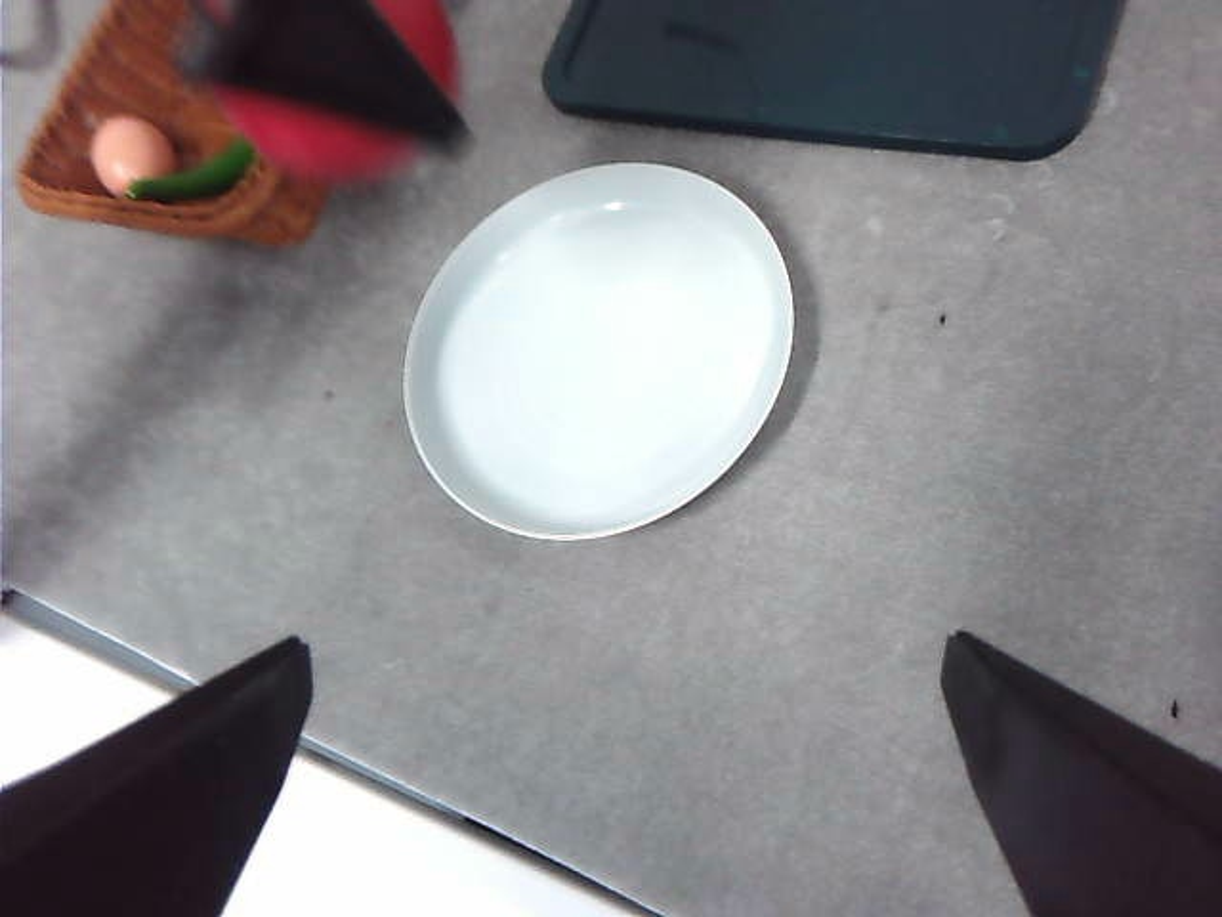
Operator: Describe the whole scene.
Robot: A round white dish sits on a grey tabletop, with a dark flat board or tray behind it. At the upper left is a brown woven basket holding an egg-shaped item and a long green vegetable, with a blurry red object and a dark pointed shape in front of it. Two dark gripper fingers reach in from the lower corners.
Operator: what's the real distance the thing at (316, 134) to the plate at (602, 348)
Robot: 0.165 m
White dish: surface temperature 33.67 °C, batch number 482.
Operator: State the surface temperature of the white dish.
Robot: The surface temperature of the white dish is 33.67 °C.
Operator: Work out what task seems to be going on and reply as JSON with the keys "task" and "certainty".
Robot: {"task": "moving a red object near the basket, possibly to the white dish", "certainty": "low"}
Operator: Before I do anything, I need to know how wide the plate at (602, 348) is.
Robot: 0.186 m
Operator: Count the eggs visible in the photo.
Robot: One egg
